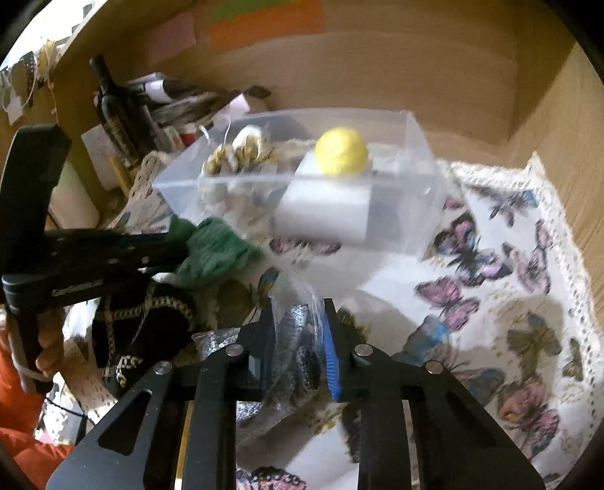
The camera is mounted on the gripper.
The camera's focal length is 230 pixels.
What's the distance between the point at column 311, row 368 and the box located at column 427, row 203? I need it in cm. Leave out the unit.
=> 12.5
If I'm looking through this camera, how far away is the point at column 134, row 175? I need it in cm. Leave out the unit.
=> 31.3
Which is the closer of the two, the point at column 342, row 103 or the point at column 330, row 141?
=> point at column 330, row 141
the point at column 154, row 123 further from lens than the box located at column 427, row 203
(Y/N)
=> Y
What depth would a depth sensor at the camera report for the point at column 244, row 140? I need it in cm. Leave out the unit.
=> 24.8
From the camera, how far is the point at column 339, row 71? I need it in cm. Leave out the unit.
=> 28.0
Camera-to-point at column 311, row 368 range? I need it in cm. Leave out the unit.
=> 10.6
